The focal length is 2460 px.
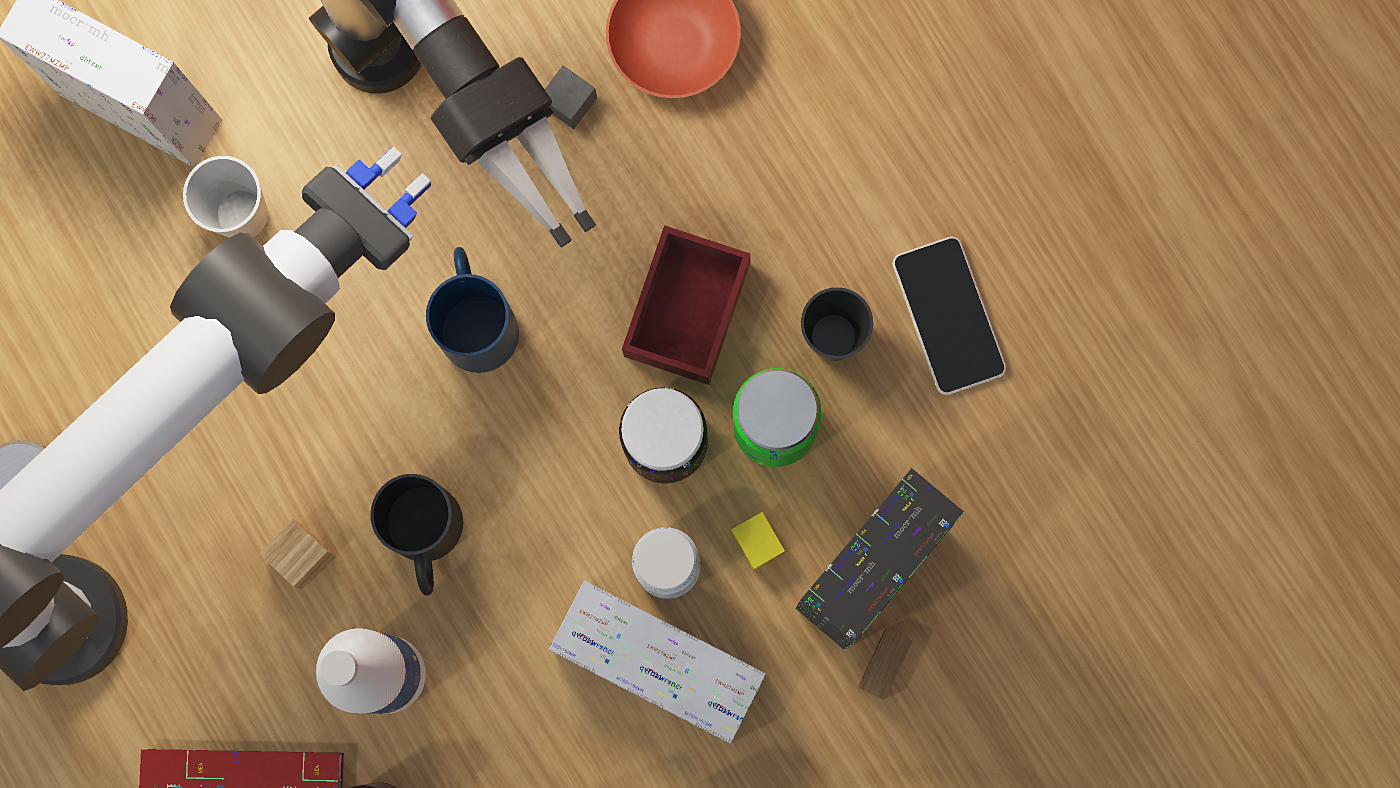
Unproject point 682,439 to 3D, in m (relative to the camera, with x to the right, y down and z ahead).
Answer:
(-0.016, 0.043, 2.311)

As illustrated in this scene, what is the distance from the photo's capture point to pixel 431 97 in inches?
97.35

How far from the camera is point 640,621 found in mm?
2328

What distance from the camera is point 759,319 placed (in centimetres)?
243.9

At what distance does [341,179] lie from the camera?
7.158 feet

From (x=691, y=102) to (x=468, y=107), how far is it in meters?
0.384

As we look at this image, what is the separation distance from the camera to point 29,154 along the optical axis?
2.471 meters

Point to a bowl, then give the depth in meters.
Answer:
(673,43), 2.473 meters

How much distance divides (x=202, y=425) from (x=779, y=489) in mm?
575

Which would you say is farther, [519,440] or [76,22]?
[519,440]

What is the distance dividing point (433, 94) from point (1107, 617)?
2.783 feet

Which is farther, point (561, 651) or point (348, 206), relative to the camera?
point (561, 651)

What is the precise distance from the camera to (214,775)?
92.86 inches

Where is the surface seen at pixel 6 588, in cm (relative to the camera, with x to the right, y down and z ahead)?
(-56.6, 15.9, 200.6)

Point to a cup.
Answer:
[836,323]

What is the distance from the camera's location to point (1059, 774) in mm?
2376

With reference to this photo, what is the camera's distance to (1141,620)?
2.394 m

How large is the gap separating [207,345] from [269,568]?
0.393 metres
